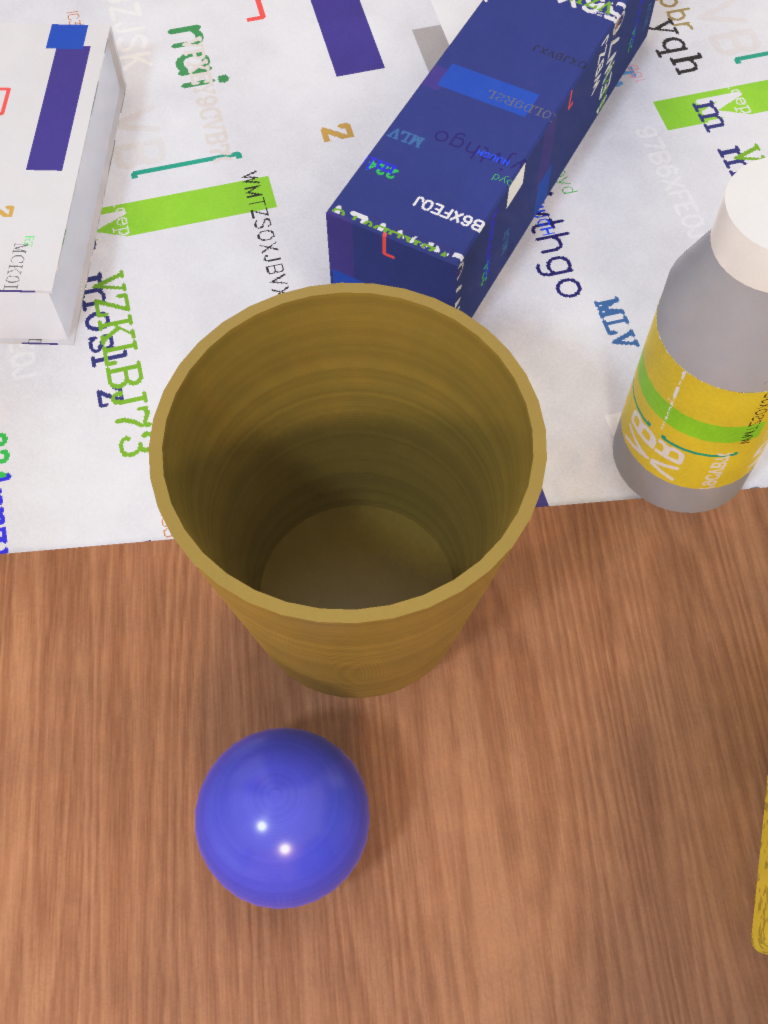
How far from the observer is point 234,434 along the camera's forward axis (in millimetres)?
284

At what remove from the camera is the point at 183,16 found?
1.459ft

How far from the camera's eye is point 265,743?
0.871 feet

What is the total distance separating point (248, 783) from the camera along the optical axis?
25.7 centimetres

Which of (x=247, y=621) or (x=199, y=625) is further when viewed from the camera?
(x=199, y=625)

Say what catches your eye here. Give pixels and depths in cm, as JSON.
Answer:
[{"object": "ball", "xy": [282, 818], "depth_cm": 25.3}]

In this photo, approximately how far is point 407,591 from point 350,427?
0.051m

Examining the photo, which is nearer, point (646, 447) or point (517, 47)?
point (646, 447)

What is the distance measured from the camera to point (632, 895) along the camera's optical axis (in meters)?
0.285

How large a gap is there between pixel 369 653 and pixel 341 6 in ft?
0.997

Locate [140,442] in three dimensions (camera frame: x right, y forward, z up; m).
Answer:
(-0.077, 0.351, 0.022)

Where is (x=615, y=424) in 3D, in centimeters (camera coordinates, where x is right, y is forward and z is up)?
(7.4, 35.3, 2.8)

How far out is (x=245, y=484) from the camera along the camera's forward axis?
0.298 meters

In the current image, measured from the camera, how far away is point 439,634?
0.263m

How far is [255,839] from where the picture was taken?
252mm

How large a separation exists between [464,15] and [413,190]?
0.474ft

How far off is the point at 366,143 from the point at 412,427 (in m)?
0.159

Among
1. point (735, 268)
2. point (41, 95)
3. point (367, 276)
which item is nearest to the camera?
point (735, 268)
